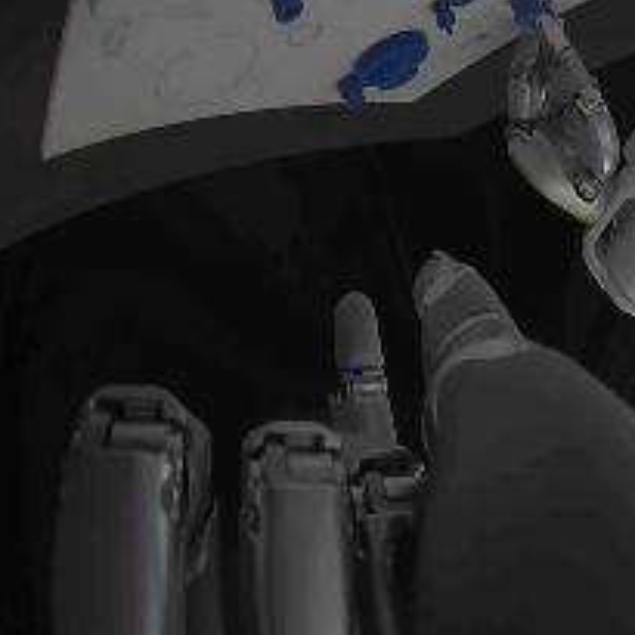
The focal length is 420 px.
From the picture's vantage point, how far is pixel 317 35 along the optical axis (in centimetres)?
24.9

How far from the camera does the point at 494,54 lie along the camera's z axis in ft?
1.29

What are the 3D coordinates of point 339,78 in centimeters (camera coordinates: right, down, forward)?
(1.1, -15.7, 33.0)

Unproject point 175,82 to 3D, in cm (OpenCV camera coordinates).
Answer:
(-8.7, -10.8, 23.2)

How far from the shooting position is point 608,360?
1.06 metres

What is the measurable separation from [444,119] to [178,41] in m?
0.50

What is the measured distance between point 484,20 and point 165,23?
247 mm

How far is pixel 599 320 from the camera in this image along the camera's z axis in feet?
3.30

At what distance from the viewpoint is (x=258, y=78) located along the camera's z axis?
0.28 m

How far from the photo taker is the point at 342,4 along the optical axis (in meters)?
0.22

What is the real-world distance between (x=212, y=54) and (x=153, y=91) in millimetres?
37

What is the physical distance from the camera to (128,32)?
17.3 centimetres

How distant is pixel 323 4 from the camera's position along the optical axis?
0.21m

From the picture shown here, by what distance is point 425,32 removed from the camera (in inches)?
11.76

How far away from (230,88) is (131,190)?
0.12m

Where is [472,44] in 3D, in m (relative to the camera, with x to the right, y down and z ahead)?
(0.129, -0.208, 0.343)
